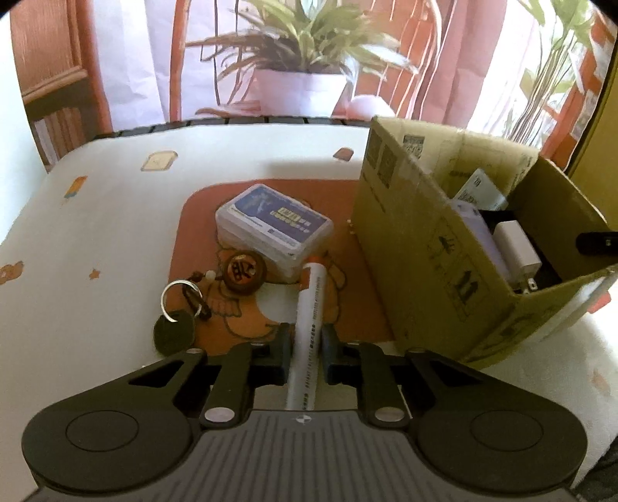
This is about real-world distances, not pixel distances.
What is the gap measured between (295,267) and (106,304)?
0.461 feet

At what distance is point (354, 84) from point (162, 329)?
1.415 feet

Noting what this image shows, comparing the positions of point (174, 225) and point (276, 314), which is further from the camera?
point (174, 225)

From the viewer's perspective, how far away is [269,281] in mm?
199

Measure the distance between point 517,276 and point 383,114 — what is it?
37.7 cm

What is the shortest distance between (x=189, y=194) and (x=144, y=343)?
15.5cm

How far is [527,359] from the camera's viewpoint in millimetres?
169

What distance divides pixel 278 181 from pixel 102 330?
21.0 cm

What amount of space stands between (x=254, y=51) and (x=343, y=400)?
0.440m

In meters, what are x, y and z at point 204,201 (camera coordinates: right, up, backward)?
(-0.092, 0.058, -0.253)

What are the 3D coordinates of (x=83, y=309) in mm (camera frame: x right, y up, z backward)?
(-163, -33, -167)

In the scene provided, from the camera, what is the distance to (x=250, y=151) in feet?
1.052

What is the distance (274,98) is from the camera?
0.399 metres

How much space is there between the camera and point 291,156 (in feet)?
1.047

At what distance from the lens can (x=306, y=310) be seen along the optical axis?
0.142 metres

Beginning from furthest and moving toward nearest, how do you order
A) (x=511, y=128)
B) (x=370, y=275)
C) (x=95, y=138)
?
(x=511, y=128)
(x=95, y=138)
(x=370, y=275)

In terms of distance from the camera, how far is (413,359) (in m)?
0.088

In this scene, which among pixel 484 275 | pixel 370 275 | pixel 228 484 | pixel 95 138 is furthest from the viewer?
pixel 95 138

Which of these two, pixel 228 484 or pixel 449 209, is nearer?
pixel 228 484

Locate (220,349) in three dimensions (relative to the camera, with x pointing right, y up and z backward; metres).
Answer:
(-0.050, -0.051, -0.164)

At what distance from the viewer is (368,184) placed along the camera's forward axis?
0.611 ft

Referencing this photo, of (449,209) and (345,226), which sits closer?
(449,209)

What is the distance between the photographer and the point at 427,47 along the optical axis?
0.342 meters
